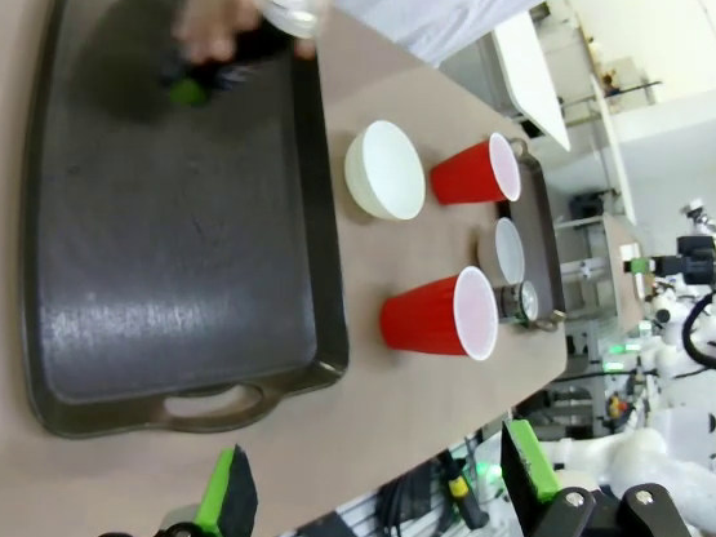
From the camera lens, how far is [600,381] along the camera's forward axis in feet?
6.887

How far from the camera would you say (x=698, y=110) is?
9.819 ft

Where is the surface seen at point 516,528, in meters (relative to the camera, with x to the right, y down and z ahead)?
(0.427, 0.700, 1.077)

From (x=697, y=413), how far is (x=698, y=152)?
114.42 inches

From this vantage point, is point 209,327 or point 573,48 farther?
point 573,48

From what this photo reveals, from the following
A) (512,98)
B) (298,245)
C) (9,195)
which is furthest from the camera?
(512,98)

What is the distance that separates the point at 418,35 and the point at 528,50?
0.936m

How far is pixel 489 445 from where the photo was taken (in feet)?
3.201

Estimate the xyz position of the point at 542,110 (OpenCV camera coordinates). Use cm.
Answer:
(58.0, -49.5, 133.8)

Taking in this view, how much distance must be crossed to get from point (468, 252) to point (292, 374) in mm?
414

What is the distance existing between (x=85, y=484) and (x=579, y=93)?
4.569 meters

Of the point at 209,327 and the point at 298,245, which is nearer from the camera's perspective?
the point at 209,327

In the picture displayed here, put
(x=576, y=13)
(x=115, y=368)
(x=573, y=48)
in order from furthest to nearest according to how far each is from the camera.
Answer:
(x=576, y=13), (x=573, y=48), (x=115, y=368)

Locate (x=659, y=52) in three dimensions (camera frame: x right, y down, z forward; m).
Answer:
(3.150, -2.240, 3.789)

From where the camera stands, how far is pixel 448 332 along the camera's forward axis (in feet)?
1.489

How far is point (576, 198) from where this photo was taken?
5.019 m

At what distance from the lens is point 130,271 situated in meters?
0.302

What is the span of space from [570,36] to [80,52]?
4.623m

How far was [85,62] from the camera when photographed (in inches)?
11.26

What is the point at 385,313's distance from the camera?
0.523m

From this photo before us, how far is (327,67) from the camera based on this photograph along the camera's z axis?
515 millimetres

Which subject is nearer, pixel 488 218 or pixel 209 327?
pixel 209 327

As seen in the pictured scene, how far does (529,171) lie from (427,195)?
1.686ft
